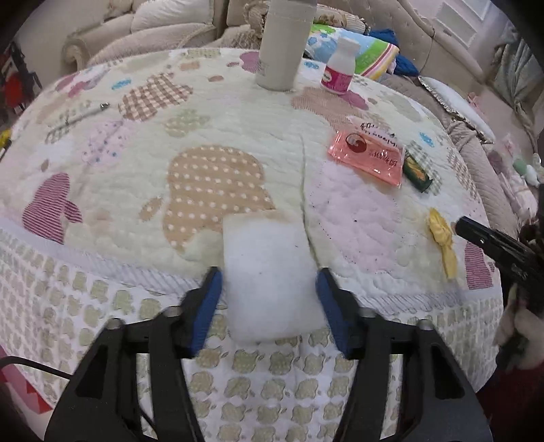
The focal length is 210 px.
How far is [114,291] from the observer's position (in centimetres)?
12.6

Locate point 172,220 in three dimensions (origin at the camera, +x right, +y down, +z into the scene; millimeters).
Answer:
(-81, -2, 162)

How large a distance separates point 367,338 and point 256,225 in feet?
0.344

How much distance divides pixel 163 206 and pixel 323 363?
18.3 cm

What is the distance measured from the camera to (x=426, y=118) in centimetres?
36.7

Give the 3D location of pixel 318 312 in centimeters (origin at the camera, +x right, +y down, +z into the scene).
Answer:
(3.1, 5.7, 12.1)

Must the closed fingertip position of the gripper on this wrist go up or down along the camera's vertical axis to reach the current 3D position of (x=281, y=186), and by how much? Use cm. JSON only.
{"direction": "up", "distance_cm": 6.8}

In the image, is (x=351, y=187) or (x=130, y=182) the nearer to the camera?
(x=130, y=182)

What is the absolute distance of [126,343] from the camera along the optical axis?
0.058 metres

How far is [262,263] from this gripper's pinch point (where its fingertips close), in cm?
1.0

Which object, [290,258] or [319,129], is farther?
[319,129]

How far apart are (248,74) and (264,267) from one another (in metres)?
0.325

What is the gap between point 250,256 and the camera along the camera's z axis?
136 mm

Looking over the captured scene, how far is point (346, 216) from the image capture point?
19.1 centimetres

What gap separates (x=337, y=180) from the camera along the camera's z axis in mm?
209

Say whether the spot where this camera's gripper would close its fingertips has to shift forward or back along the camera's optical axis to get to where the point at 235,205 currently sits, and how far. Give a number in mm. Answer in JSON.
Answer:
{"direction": "forward", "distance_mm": 47}

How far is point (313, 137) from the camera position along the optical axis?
234 millimetres

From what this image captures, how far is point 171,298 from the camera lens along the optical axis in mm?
135

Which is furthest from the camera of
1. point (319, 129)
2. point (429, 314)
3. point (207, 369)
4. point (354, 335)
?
point (319, 129)

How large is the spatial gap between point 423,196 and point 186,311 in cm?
29.8

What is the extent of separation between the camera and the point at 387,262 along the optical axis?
0.577 feet

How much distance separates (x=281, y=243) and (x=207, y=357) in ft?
0.320

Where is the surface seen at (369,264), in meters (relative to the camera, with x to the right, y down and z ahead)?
(0.090, 0.038, 0.172)

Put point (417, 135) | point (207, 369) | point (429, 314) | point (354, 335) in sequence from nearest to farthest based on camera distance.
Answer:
point (354, 335) < point (207, 369) < point (429, 314) < point (417, 135)

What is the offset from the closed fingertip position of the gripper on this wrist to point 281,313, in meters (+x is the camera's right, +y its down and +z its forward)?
(0.007, 0.022, -0.010)

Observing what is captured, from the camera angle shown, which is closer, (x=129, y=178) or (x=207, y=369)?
(x=207, y=369)

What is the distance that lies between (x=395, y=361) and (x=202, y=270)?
0.186 meters
